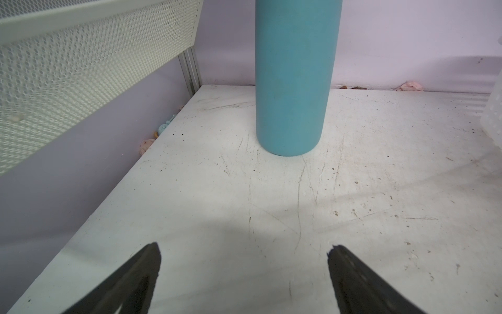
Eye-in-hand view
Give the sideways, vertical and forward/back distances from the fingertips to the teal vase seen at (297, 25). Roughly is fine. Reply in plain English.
Relative to the jaws and in their own frame, the teal vase is 4 centimeters right, 11 centimeters up and 13 centimeters forward.

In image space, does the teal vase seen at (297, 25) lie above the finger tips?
Yes.

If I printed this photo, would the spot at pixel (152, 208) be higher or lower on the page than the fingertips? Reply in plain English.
The spot at pixel (152, 208) is higher in the photo.

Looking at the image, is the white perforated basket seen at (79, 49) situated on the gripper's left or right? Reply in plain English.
To reach the white perforated basket seen at (79, 49), the hand has to go left.

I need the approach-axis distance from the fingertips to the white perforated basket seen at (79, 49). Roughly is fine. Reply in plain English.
Measured along the approach axis, the fingertips are short of the white perforated basket seen at (79, 49) by 5 centimeters.

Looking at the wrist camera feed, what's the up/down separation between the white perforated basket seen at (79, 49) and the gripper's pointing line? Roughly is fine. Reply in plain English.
In the eye-in-hand camera, the up/down gap between the gripper's aim and the white perforated basket seen at (79, 49) is 9 centimeters up.

